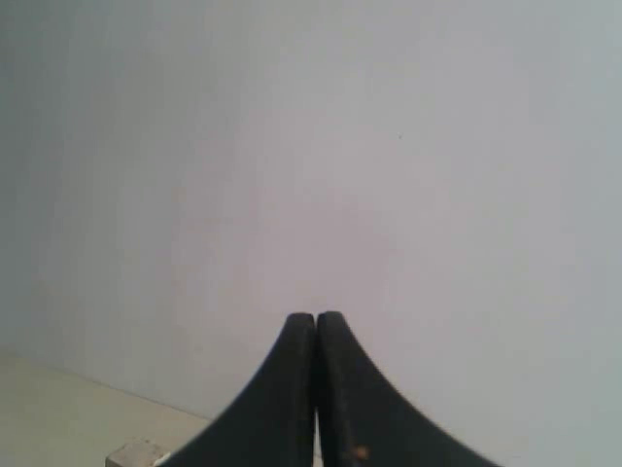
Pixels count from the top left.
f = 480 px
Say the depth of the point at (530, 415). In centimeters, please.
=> 69 cm.
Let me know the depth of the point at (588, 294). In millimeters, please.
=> 636 mm.
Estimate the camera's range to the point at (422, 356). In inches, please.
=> 29 in.
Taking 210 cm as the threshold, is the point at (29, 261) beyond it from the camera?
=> No.
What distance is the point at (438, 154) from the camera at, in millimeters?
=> 673 mm.
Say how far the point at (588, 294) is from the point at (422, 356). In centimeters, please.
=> 24 cm.
